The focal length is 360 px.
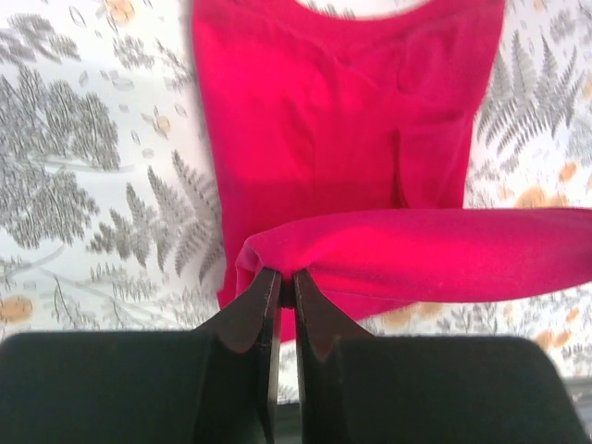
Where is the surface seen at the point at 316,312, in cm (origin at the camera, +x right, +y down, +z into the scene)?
(0.7, 2.1, 9.0)

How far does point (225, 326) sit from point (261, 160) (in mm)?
182

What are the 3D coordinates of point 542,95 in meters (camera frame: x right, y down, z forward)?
(0.228, -0.116, 0.322)

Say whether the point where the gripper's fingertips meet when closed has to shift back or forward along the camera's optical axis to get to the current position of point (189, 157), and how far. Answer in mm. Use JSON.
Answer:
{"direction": "forward", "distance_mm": 94}

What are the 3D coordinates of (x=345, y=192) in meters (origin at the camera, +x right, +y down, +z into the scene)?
(0.044, -0.025, 0.282)

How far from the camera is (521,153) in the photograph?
1.112 feet

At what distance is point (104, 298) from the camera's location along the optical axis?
0.260m

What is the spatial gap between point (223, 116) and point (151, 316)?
0.526 feet

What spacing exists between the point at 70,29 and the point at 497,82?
0.313 meters

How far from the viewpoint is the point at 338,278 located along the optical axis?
15.0cm

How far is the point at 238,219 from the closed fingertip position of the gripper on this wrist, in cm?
11.7

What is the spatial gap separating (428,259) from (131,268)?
0.201 m

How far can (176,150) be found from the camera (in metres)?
0.239

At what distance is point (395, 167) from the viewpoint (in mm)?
292

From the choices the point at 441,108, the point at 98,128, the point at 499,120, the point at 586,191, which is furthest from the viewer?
the point at 586,191

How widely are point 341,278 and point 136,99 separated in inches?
6.60

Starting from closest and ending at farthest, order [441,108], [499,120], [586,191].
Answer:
[441,108]
[499,120]
[586,191]

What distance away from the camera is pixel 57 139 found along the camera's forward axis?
21.5cm

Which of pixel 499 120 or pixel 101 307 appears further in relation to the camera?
pixel 499 120

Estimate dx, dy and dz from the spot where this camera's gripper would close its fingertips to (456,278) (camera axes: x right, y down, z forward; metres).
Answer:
(0.078, 0.006, 0.015)

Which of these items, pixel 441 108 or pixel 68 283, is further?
pixel 441 108

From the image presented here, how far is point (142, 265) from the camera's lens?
0.856ft

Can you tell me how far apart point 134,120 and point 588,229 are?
0.261 m

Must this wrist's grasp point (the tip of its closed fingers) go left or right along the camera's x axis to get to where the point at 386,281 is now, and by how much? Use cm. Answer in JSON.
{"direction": "right", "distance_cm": 4.3}

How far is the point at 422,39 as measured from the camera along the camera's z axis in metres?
0.257

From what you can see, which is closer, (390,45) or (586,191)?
(390,45)

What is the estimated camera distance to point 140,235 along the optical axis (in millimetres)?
252
